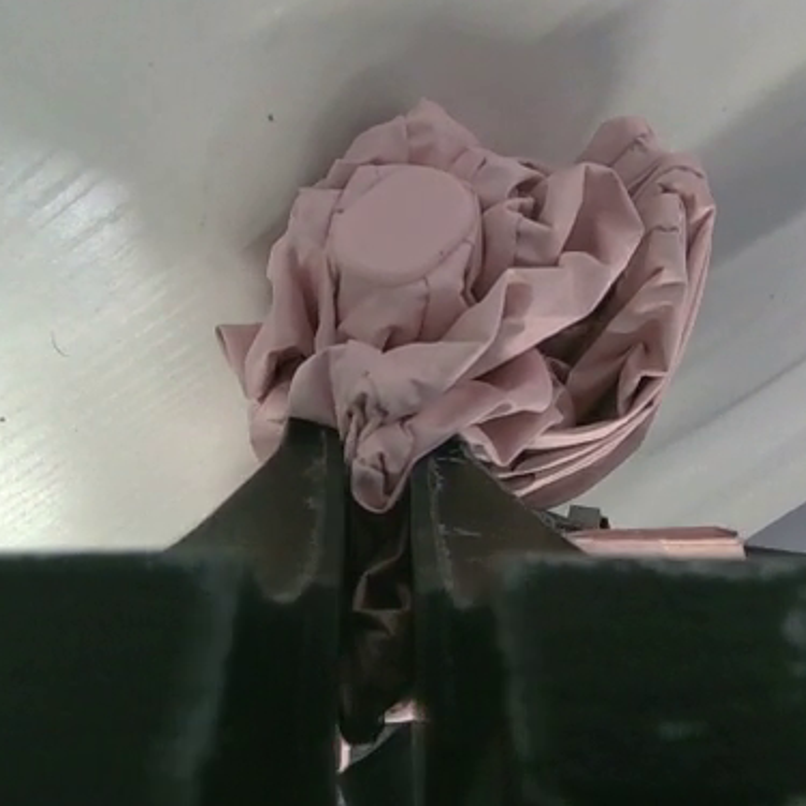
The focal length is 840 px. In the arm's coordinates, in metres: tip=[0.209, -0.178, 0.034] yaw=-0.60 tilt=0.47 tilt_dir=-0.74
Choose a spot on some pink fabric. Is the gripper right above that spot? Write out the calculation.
Pink fabric: at (476, 293)
Spot straight below the gripper: (322, 295)
Offset right in the picture ≈ 0.010 m
Offset up in the picture ≈ 0.036 m
Picture right, in the arm's axes = (cos(yaw), sin(yaw)) = (cos(-0.60), sin(-0.60)) = (0.825, -0.565)
Picture up, in the arm's axes = (-sin(yaw), cos(yaw)) = (0.565, 0.825)
Move = offset right × picture right + offset up × picture up = 0.010 × (0.825, -0.565) + 0.036 × (0.565, 0.825) = (0.029, 0.024) m
New position = tip + move = (0.209, -0.178) + (0.029, 0.024) = (0.238, -0.154) m
Length of the move = √(0.029² + 0.024²) = 0.038 m
Lined up (within 0.02 m)? 0.038 ≥ 0.02, so no
